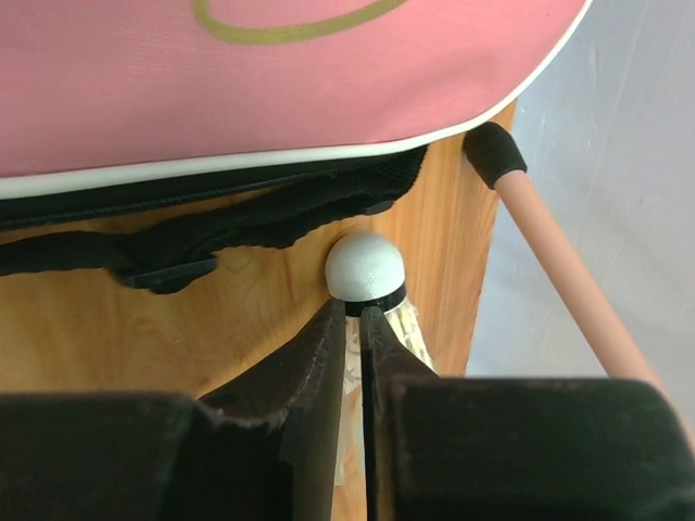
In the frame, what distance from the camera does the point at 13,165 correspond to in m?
0.070

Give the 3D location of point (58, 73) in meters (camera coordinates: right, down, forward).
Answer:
(-0.042, -0.027, 0.069)

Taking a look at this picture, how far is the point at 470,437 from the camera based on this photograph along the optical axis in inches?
1.26

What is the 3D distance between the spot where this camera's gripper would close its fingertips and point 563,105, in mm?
171

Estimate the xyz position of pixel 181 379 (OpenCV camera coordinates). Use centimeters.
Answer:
(-4.8, 3.4, 13.7)

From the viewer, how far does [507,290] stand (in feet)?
1.061

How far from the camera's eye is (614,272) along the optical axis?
0.262 metres

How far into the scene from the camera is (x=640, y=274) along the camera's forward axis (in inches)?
9.87

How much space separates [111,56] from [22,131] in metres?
0.017

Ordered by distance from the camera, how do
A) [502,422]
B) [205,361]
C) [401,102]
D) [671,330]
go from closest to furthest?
[502,422] → [401,102] → [205,361] → [671,330]

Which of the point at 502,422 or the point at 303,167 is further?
the point at 303,167

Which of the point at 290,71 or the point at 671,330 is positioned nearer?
the point at 290,71

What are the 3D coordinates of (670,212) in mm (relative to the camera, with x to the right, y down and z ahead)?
(162, -24, 224)

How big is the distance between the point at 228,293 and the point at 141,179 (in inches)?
2.22

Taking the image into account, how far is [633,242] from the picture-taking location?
24.5 centimetres

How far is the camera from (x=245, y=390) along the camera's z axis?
8.1 centimetres

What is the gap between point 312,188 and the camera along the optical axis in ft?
0.380

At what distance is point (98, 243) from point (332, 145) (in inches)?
2.12

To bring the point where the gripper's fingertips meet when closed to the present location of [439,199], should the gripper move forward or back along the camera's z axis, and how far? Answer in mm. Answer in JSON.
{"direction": "forward", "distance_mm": 53}

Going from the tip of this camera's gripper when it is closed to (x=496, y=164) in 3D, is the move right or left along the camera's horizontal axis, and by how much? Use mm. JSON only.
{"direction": "right", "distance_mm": 59}

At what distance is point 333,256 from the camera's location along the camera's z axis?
15.6 centimetres

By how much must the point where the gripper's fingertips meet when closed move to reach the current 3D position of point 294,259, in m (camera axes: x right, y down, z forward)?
(-0.018, -0.017, 0.001)

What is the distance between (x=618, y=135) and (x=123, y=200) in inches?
9.02

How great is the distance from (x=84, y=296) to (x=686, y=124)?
0.793 ft

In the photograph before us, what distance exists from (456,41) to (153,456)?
0.409ft

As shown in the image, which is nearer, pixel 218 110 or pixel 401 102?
pixel 218 110

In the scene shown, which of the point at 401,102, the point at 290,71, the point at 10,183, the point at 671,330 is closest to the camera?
the point at 10,183
